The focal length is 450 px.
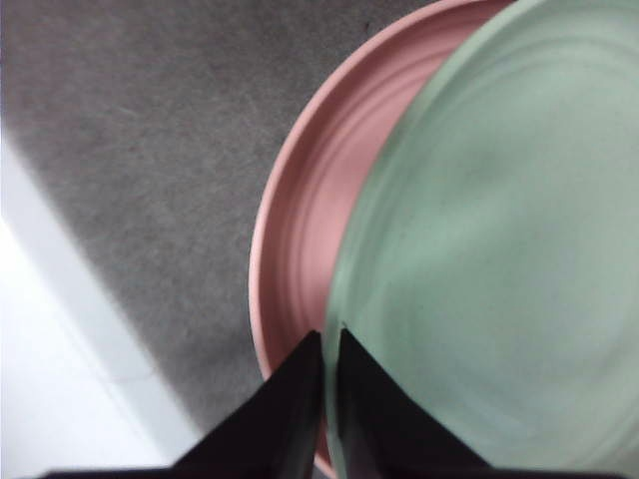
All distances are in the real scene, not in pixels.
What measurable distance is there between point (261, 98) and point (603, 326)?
15.1cm

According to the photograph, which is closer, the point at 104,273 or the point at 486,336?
the point at 486,336

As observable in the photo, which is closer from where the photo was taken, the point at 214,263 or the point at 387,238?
the point at 387,238

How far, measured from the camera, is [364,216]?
104mm

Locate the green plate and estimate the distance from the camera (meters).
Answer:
(499, 249), 0.133 meters

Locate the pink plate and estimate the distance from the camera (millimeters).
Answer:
(310, 190), 168 millimeters

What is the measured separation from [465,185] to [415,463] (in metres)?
0.078

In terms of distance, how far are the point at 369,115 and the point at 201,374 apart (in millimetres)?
126

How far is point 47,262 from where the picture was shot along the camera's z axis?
175 mm

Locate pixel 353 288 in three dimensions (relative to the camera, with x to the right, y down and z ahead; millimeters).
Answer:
(6, 12, 109)

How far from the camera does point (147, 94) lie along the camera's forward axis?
173 mm

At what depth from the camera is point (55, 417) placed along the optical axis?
7.15 inches

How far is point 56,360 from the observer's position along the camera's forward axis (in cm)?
17.9

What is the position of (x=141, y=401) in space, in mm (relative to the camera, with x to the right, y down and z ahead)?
(-77, 68, 187)

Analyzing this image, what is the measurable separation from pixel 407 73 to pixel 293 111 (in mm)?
47

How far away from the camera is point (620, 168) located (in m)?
0.140

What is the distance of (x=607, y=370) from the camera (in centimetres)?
16.1

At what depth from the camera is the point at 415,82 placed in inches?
6.56

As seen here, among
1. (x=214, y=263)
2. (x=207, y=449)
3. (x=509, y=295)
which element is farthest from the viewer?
(x=214, y=263)
